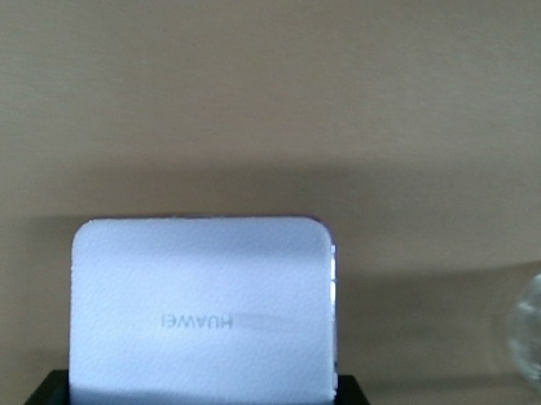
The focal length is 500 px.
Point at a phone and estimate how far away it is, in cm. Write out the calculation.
Location: (202, 356)
Opposite edges: (70, 366), (335, 366)
Size in pixels = 335 - 70 = 265 px
True size ≈ 7.3 cm
Distance = focal length * true size / size in pixels = 500 * 7.3 / 265 = 13.8 cm
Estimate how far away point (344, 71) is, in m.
0.192
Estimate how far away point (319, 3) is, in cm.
18.7
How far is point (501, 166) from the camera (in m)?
0.208
